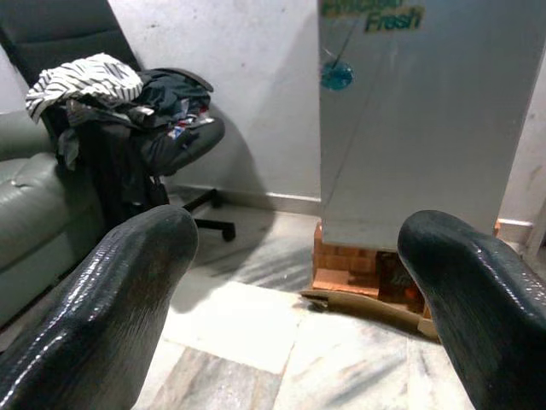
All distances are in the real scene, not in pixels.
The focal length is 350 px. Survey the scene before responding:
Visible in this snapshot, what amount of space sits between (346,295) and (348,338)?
12.1 centimetres

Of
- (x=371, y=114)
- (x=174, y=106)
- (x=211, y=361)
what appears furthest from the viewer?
(x=174, y=106)

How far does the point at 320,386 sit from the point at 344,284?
12.14 inches

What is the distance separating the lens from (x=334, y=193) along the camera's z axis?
92.0 cm

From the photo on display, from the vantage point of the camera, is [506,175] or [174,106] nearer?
[506,175]

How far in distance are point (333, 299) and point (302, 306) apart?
0.103 metres

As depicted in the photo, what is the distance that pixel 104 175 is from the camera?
1.028 metres

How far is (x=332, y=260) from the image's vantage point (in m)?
1.118

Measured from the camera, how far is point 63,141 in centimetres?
104.0

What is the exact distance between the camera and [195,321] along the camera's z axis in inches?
42.74

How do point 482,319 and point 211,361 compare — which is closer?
point 482,319

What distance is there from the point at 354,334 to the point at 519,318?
3.320 ft

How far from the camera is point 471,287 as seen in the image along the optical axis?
2.82 inches

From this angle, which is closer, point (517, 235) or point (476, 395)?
point (476, 395)

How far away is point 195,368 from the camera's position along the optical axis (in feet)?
3.116

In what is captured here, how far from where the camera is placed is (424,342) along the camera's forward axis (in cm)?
94.4

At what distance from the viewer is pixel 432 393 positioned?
0.834 metres

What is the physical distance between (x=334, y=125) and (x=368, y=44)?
188 millimetres

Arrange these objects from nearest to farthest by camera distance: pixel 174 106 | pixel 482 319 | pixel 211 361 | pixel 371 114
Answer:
pixel 482 319 < pixel 371 114 < pixel 211 361 < pixel 174 106

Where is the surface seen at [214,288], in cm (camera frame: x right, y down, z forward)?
(-20.6, 28.9, 120.1)

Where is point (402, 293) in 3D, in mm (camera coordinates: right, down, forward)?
(404, 278, 1084)

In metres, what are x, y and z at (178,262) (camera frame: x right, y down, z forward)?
(-0.025, 0.015, 0.090)

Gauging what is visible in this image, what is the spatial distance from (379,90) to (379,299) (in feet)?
2.087
